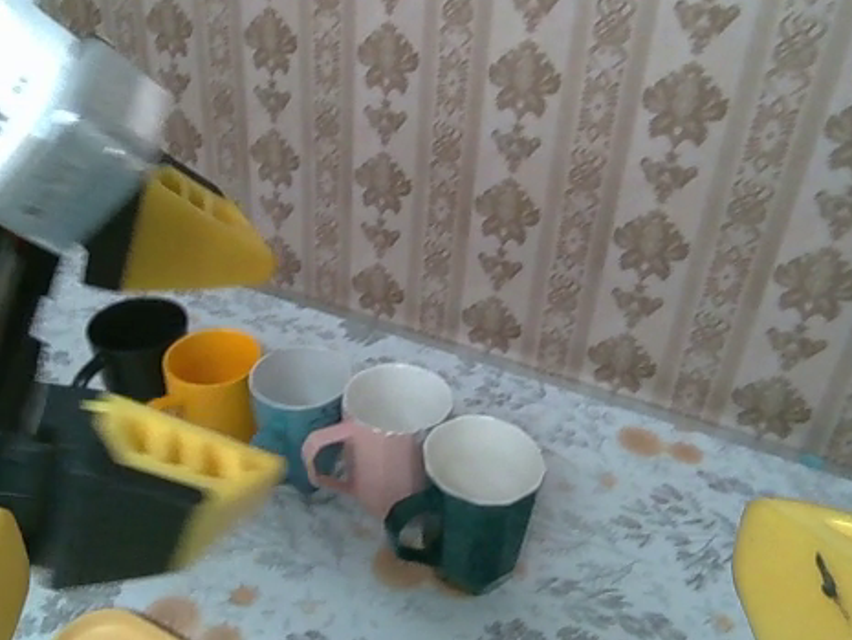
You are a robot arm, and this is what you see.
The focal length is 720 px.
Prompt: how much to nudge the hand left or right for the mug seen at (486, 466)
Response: right: 8.5 centimeters

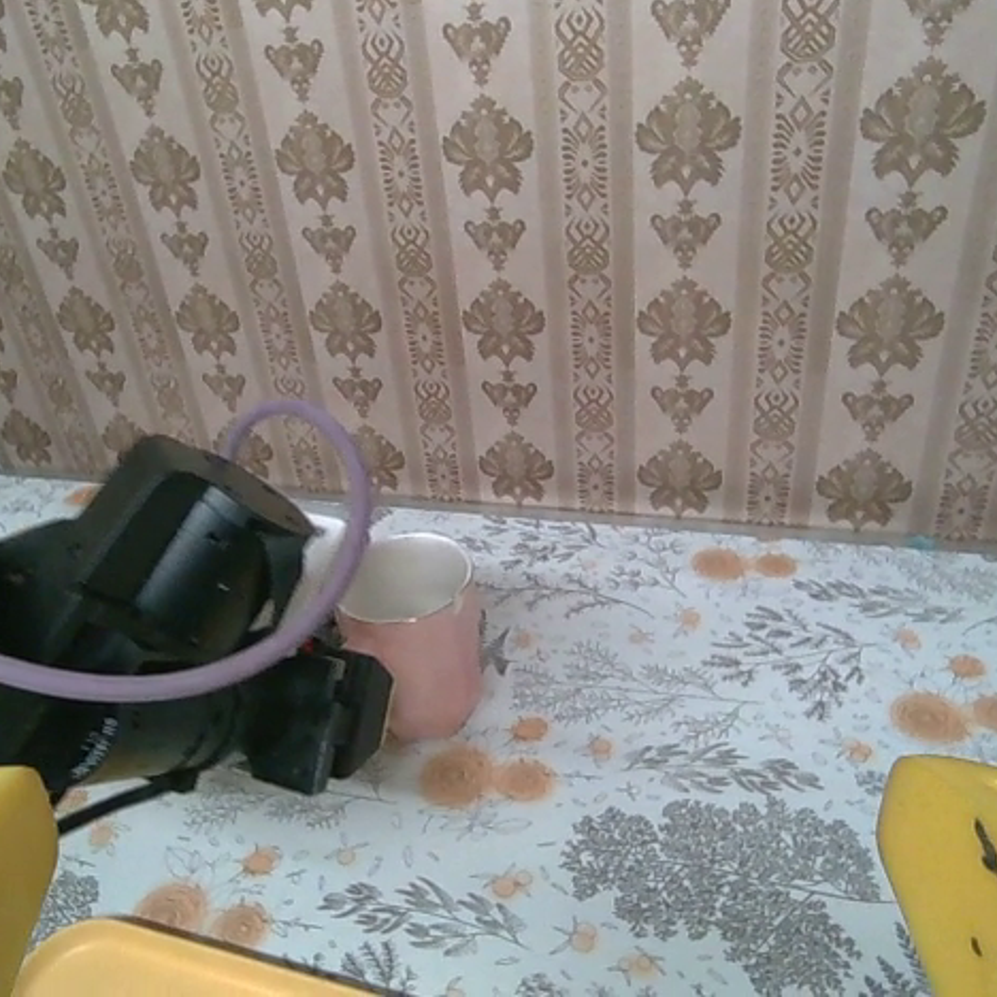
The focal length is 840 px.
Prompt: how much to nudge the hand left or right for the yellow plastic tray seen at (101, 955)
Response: left: 17.9 centimeters

